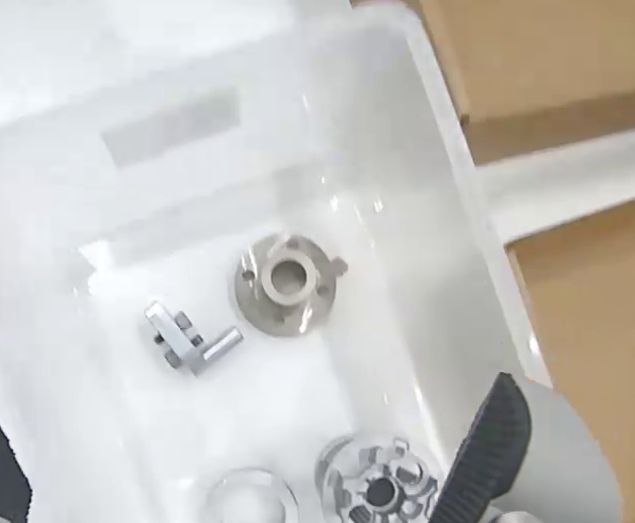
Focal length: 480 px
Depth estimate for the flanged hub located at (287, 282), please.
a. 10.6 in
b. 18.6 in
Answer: a. 10.6 in
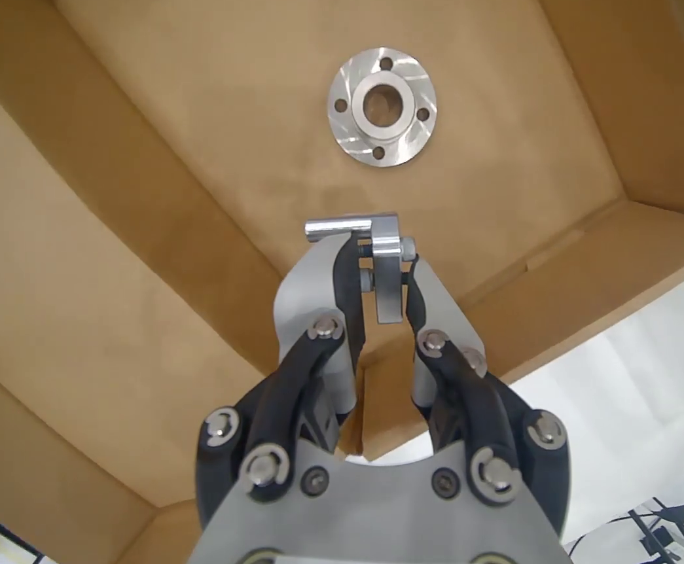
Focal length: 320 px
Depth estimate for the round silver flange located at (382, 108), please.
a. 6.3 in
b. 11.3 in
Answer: a. 6.3 in
